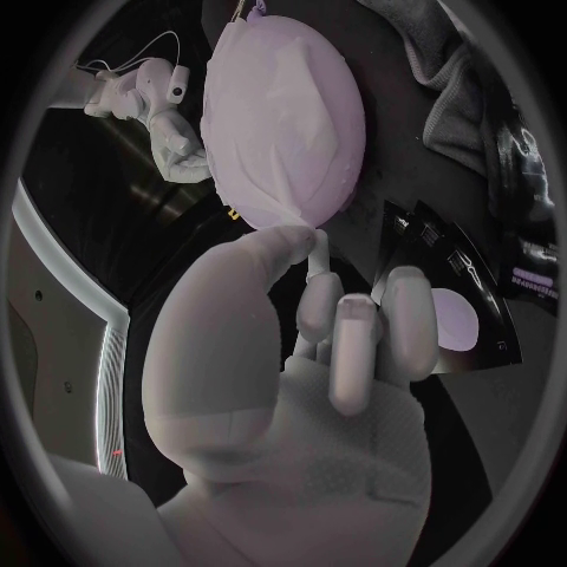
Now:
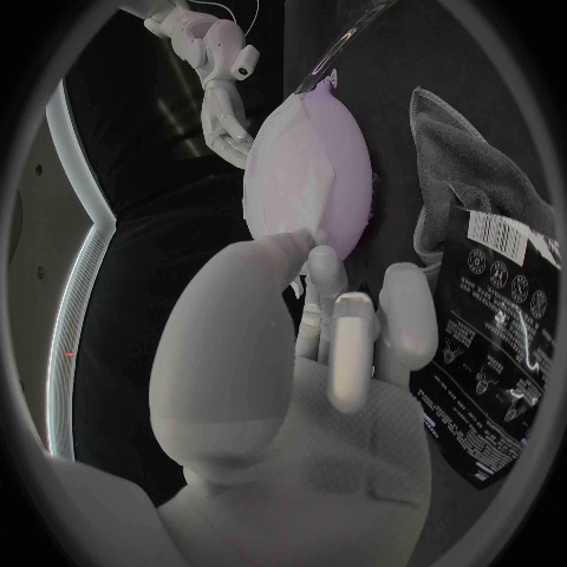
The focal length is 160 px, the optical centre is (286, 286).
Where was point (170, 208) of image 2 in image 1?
[171, 275]
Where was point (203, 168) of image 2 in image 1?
[189, 224]
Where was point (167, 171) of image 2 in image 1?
[157, 244]
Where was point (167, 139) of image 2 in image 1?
[147, 215]
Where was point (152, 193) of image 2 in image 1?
[151, 270]
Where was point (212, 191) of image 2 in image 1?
[204, 240]
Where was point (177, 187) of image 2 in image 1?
[172, 253]
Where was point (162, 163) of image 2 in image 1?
[150, 238]
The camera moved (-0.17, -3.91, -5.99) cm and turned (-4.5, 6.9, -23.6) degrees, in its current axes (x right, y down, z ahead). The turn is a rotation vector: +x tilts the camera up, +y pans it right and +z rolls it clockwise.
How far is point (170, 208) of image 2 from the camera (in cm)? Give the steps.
In image 1: (171, 275)
Lens distortion: too large to triangulate
Depth by eye ≈ 100.7 cm
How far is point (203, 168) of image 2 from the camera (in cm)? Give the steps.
In image 1: (189, 224)
Lens distortion: too large to triangulate
Depth by eye ≈ 105.3 cm
